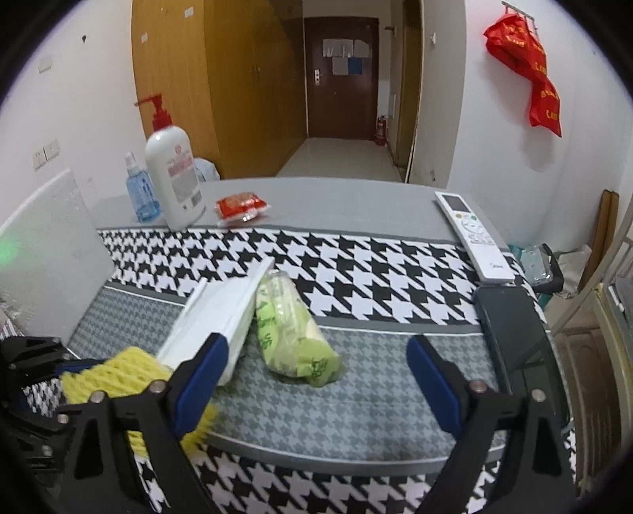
The z-distance from the camera to the green plastic roll is 0.149 m.
The true width of the green plastic roll is 0.043 m.
Relative to the camera, the dark tablet-like slab sits at a depth of 0.165 m.
From the lens, the white remote control is about 0.250 m away.
